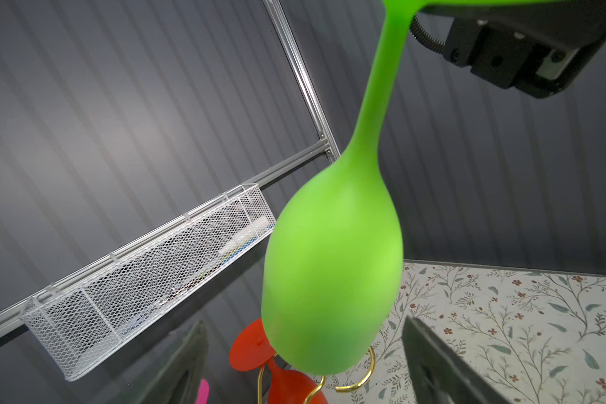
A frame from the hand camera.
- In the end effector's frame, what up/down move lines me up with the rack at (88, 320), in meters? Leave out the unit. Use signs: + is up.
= -0.195
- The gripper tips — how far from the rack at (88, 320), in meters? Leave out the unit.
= 0.394
